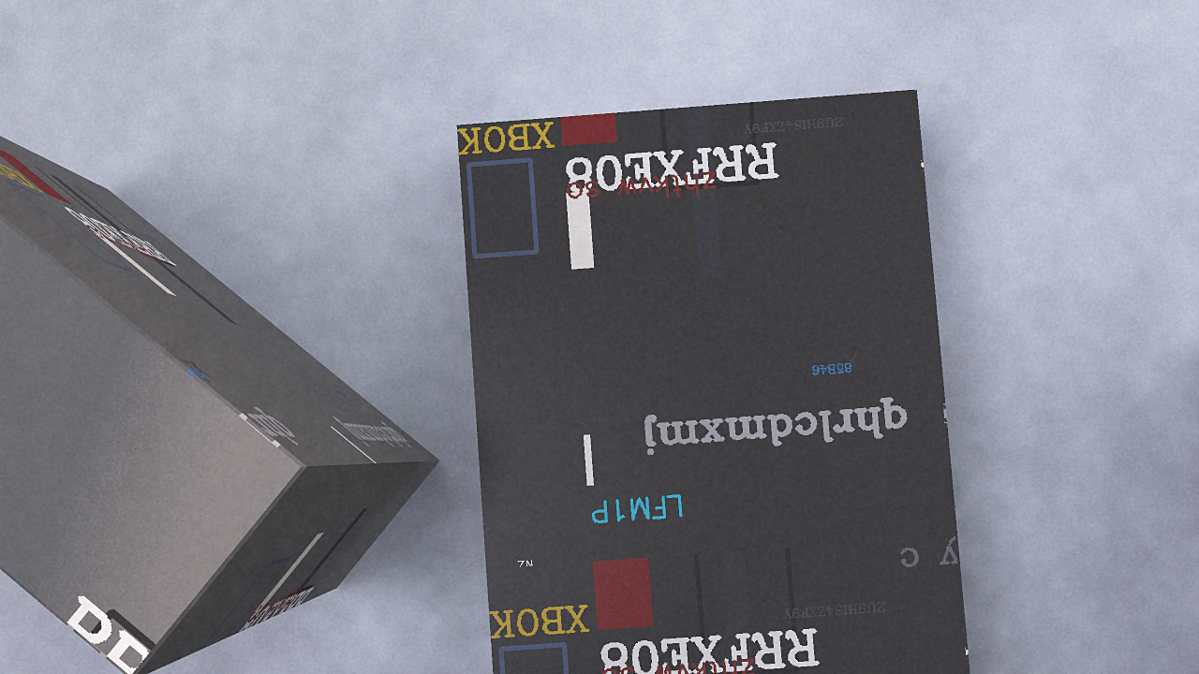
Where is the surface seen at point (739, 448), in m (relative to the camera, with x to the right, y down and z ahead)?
(0.047, 0.037, 0.496)

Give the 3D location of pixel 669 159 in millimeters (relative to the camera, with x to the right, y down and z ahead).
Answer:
(24, -60, 504)

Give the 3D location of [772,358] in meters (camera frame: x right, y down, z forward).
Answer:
(0.058, 0.007, 0.498)

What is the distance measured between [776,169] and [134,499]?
261 millimetres

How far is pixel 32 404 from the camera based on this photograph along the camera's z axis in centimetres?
31.9

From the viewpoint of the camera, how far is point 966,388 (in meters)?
0.529

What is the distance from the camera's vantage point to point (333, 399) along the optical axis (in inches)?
18.17

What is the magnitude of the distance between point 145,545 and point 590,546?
0.204m

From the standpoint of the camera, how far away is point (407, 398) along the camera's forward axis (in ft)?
1.750

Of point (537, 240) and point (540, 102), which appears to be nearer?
point (537, 240)

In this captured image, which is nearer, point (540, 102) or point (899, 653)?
point (899, 653)

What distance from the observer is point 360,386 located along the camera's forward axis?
53.4 centimetres

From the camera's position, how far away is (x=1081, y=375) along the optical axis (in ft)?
1.732

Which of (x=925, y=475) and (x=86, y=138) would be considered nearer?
(x=925, y=475)

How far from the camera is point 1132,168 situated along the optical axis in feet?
1.749

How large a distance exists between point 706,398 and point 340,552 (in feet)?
0.426

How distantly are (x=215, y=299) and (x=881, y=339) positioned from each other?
218mm

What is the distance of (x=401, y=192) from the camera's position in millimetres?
539

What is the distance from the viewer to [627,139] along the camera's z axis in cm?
50.5

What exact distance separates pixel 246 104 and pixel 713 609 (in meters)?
0.247

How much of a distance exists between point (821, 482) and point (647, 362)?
70 mm
